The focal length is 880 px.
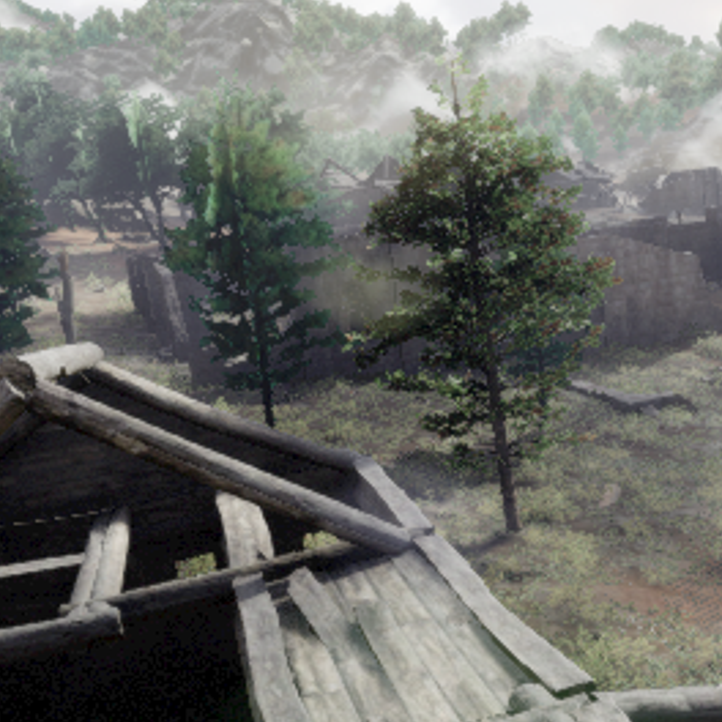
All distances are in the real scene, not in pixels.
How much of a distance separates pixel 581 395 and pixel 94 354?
87.4 feet

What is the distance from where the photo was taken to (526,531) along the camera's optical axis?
2200 centimetres

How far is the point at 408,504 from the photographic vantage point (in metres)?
13.2

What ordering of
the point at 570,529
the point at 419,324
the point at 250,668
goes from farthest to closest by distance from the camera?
1. the point at 570,529
2. the point at 419,324
3. the point at 250,668

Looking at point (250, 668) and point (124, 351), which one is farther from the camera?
point (124, 351)

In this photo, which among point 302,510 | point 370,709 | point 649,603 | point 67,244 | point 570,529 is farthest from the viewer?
point 67,244

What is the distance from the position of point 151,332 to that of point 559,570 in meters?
34.9

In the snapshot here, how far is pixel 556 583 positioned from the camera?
62.8 feet

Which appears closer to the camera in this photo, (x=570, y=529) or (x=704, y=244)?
(x=570, y=529)

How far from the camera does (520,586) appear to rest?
19.1 m

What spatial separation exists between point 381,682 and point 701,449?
2306 centimetres

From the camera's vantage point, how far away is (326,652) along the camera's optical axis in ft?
30.4

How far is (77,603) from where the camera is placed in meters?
11.2

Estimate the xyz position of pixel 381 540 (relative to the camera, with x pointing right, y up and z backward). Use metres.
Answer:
(0.30, -2.42, -11.54)

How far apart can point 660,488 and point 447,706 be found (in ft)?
60.9

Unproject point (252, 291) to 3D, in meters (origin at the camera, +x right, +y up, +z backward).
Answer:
(-3.50, 2.21, -29.34)

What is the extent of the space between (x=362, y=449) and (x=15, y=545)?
15.3 meters

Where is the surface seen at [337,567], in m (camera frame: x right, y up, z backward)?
(-0.28, -2.78, -11.53)

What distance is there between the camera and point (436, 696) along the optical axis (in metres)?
8.09

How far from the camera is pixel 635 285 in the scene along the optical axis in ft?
145

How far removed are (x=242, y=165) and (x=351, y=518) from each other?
18.4 metres

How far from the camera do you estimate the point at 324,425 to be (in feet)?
105

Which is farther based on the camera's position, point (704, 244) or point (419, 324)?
point (704, 244)
